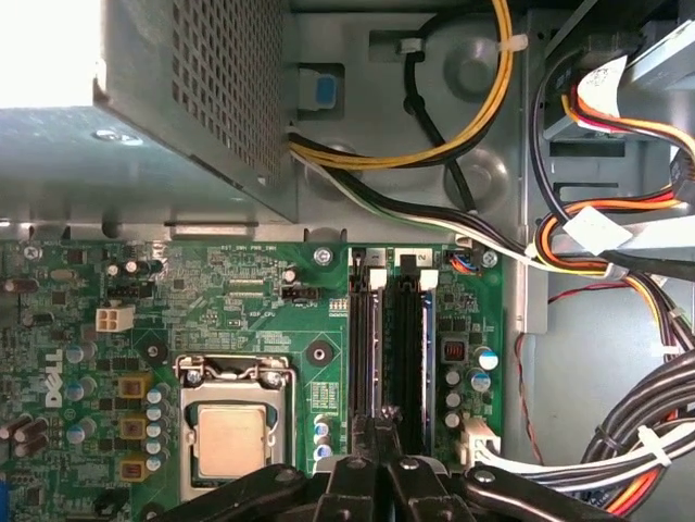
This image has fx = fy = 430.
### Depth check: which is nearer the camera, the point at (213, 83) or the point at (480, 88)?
Pretty sure it's the point at (213, 83).

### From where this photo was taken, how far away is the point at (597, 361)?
About 20 cm from the camera.

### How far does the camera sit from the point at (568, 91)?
The depth is 15 cm.

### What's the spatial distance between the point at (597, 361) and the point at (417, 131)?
14 cm or so.

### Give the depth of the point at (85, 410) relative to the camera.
I'd estimate 19 cm.

